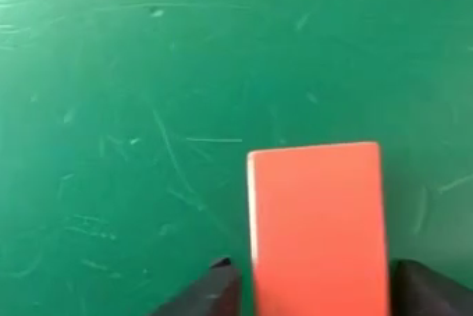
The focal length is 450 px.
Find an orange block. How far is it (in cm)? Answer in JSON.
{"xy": [313, 184], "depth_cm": 9.9}
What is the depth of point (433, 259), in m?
0.11
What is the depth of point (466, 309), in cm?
7.8
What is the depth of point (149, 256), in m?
0.12
